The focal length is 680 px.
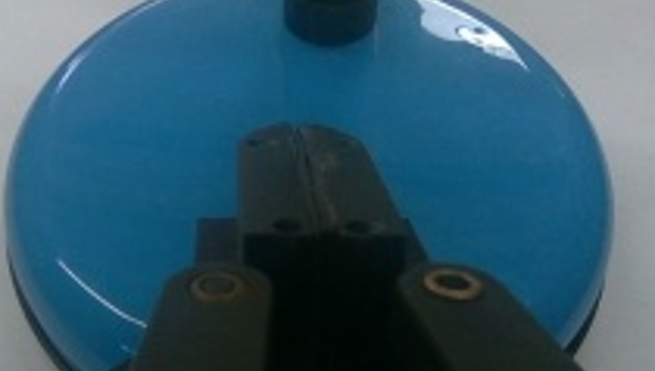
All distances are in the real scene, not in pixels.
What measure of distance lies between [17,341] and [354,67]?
0.337ft

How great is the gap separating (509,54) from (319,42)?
4.8 cm

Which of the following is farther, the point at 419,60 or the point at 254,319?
the point at 419,60

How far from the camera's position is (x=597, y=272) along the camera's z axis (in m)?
0.146

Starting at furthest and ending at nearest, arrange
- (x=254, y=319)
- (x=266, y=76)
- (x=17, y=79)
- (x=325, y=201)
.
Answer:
(x=17, y=79), (x=266, y=76), (x=325, y=201), (x=254, y=319)

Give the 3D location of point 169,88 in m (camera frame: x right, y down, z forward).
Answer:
(-0.039, -0.023, 0.161)

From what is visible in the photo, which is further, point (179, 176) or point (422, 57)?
point (422, 57)

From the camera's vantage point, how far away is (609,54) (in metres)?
0.219

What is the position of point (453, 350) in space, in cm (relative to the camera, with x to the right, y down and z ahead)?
(1.2, 1.6, 6.6)

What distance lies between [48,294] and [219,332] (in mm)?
78

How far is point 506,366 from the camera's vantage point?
64 millimetres

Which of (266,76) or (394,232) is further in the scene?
(266,76)

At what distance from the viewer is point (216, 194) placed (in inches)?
5.63

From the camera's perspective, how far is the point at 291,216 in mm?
88

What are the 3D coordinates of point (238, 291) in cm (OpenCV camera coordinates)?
(-1.0, 1.2, 7.5)

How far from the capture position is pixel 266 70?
0.168 meters

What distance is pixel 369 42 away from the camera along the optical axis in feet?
0.582

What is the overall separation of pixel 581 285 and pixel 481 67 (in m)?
0.060

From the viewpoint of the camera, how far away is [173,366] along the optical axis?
0.062 metres

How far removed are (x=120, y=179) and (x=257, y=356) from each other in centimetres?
9.0

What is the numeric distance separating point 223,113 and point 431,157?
0.159 ft

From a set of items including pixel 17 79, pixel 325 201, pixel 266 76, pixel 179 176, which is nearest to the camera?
pixel 325 201

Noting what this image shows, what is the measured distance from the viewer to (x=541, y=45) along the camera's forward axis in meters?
0.220
